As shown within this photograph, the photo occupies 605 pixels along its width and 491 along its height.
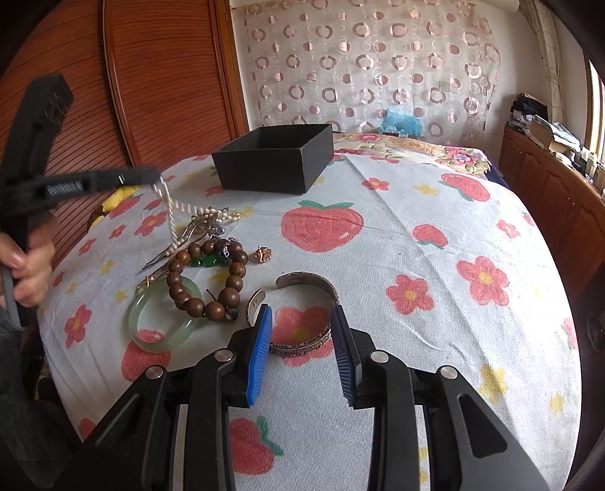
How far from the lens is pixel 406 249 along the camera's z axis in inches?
7.20

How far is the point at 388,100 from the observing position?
1576 mm

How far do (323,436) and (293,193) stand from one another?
0.243 m

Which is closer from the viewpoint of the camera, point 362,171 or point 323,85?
point 362,171

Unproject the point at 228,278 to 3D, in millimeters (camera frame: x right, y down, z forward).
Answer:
(-54, 18, 167)

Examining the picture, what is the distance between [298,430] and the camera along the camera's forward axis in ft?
0.316

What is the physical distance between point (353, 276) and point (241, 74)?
8.218 feet

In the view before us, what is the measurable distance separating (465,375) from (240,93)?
8.342 feet

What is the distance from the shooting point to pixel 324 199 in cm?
25.2

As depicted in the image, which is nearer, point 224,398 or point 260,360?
point 224,398

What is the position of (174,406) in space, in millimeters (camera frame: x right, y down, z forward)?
(-45, 54, 61)

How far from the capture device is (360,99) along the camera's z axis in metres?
1.653

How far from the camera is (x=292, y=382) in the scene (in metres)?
0.117

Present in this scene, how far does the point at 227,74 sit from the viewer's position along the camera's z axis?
3.407 feet

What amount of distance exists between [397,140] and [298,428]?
1.419 metres

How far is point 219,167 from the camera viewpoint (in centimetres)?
27.8

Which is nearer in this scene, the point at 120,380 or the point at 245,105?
the point at 120,380
